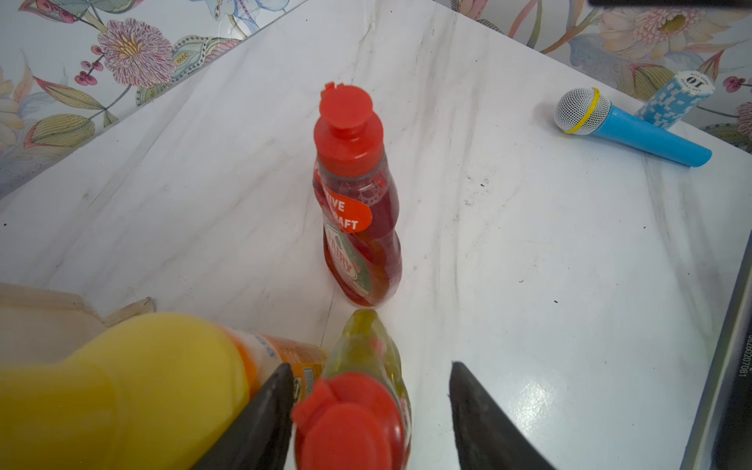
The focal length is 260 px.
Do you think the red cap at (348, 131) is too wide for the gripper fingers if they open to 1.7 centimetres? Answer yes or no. Yes.
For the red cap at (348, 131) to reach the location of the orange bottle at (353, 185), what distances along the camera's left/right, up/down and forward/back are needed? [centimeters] Right 0.1 centimetres, down 1.6 centimetres, forward 1.6 centimetres.
